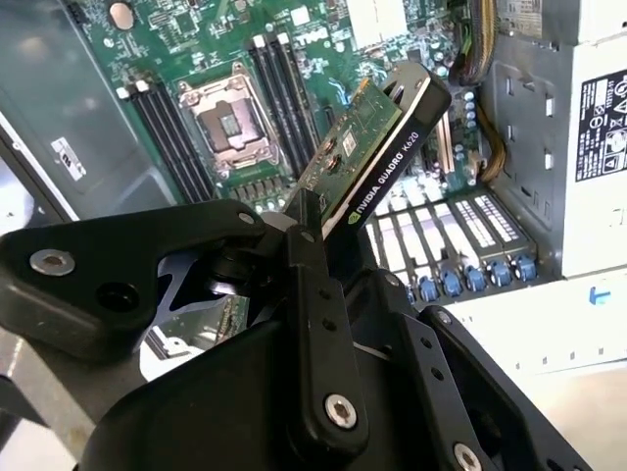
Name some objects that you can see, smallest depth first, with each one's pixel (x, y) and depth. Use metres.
metal computer case: [533, 93], 0.266 m
black cable bundle: [475, 58], 0.271 m
metal computer case: [62, 123], 0.288 m
black memory slot: [258, 56], 0.342 m
black memory slot: [295, 82], 0.355 m
green motherboard: [226, 98], 0.362 m
black memory slot: [288, 104], 0.366 m
silver cpu socket: [230, 116], 0.372 m
black memory slot: [148, 115], 0.373 m
black memory slot: [179, 135], 0.384 m

